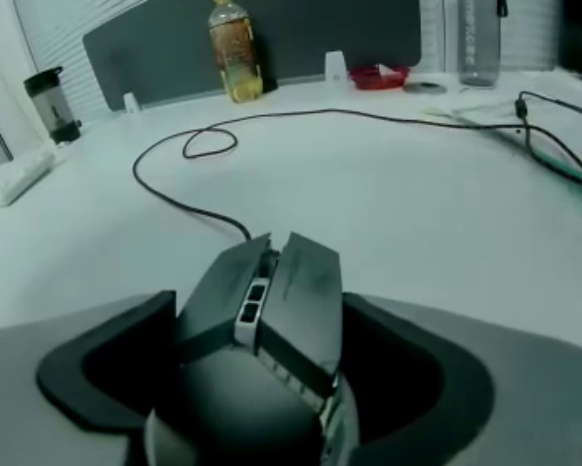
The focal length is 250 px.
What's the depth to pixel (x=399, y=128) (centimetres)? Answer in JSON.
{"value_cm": 25.3}
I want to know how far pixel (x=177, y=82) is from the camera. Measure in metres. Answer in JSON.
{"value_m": 0.475}
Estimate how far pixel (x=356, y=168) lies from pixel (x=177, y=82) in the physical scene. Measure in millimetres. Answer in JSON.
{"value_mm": 510}
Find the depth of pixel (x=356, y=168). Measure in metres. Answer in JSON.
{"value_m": 0.212}
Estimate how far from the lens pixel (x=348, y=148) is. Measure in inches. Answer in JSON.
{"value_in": 9.4}
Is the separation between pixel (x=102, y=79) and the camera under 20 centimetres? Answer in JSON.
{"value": false}
